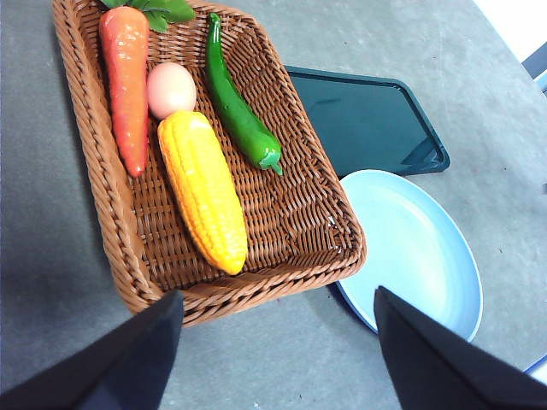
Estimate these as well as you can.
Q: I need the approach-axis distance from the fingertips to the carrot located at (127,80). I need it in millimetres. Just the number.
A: 223
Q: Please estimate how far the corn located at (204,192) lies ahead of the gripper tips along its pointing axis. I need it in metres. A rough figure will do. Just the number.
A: 0.17
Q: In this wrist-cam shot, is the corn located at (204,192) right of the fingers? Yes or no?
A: no
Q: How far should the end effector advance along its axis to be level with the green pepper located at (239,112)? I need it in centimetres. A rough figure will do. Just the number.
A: 27
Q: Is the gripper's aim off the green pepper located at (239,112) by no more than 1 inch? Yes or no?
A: no
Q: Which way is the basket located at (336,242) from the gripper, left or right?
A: right
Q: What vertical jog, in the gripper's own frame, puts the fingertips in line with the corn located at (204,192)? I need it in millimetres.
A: 20 down
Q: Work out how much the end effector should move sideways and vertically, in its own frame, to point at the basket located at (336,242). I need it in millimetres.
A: 47 to the right, then 75 down
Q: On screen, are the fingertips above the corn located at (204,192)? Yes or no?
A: no
